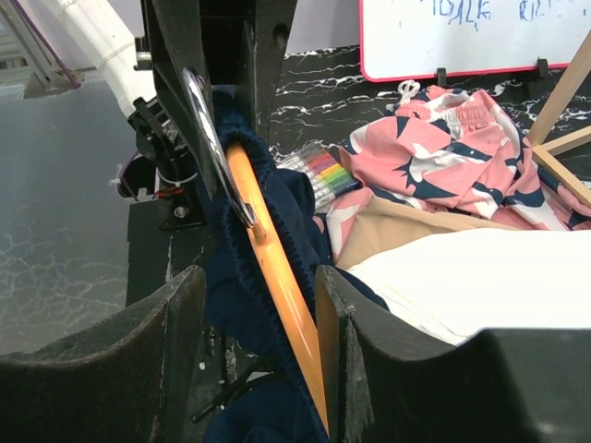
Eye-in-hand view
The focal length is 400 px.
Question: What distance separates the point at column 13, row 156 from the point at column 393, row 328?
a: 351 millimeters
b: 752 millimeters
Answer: b: 752 millimeters

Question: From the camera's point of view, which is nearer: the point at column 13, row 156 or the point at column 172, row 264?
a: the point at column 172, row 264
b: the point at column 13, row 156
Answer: a: the point at column 172, row 264

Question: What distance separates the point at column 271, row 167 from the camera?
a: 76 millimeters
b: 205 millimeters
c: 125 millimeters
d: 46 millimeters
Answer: b: 205 millimeters

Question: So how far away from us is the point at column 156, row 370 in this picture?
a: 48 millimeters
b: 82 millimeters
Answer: b: 82 millimeters

